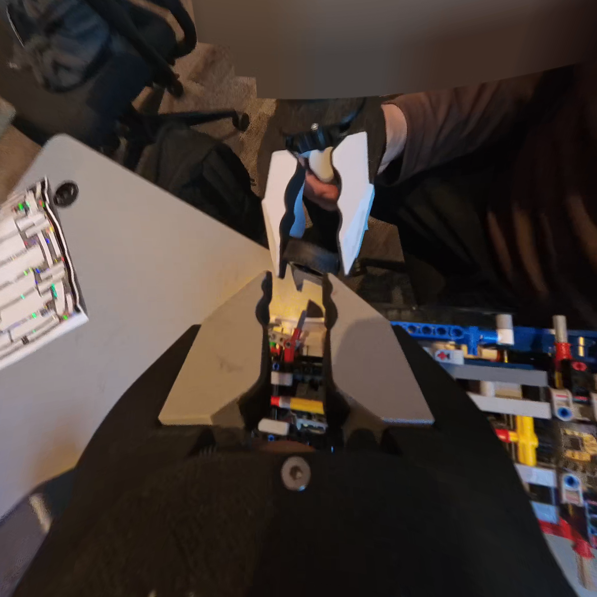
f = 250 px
Question: The wheel at (310, 258) and the parts tray at (32, 274): which is further from the camera?
Answer: The parts tray is more distant.

Question: Point (470, 419) and the chassis at (297, 381): which is further from the camera?
Answer: The chassis at (297, 381) is more distant.

Question: Point (76, 343) and point (545, 176): which is further from the camera?
Answer: Point (76, 343) is more distant.

Question: Point (30, 149) and point (78, 314): which is further from the camera?
Answer: Point (30, 149) is more distant.

Question: how far away is point (302, 294) from the camera in this shot
Answer: The depth is 23.7 cm.

